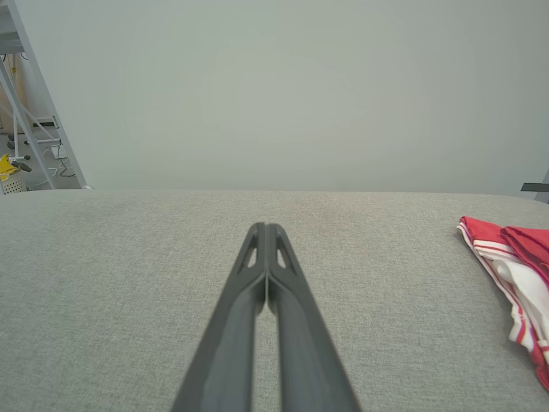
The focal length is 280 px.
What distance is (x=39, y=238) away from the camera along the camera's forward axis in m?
0.36

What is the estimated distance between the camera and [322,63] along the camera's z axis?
0.56m

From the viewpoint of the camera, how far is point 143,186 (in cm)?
79.5

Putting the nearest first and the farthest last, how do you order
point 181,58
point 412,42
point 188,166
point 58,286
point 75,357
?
point 75,357, point 58,286, point 412,42, point 181,58, point 188,166

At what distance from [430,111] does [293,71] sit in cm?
28.4

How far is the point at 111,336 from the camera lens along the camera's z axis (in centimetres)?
23.4

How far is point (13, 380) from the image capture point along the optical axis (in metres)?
0.20

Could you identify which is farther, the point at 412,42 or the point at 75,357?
the point at 412,42

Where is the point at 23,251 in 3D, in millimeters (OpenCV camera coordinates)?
(-330, 60, 341)

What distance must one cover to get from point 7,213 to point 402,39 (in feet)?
2.51

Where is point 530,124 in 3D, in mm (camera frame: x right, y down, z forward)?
(498, -159, 559)

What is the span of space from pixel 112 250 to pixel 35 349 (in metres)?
0.13

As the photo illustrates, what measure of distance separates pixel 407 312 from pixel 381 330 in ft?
0.11

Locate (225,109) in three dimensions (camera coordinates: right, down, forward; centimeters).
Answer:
(-11.4, -22.0, 63.5)

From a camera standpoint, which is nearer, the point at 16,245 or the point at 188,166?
the point at 16,245

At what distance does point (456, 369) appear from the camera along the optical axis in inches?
8.17

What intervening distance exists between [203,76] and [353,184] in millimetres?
419

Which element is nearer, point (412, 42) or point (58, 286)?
point (58, 286)

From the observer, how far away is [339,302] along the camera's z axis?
25.9 cm

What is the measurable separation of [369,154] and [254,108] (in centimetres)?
27.5

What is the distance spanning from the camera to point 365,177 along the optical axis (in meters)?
0.67

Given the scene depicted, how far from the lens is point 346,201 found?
43.5 cm

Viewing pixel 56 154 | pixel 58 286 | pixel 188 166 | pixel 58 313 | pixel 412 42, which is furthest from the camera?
pixel 56 154
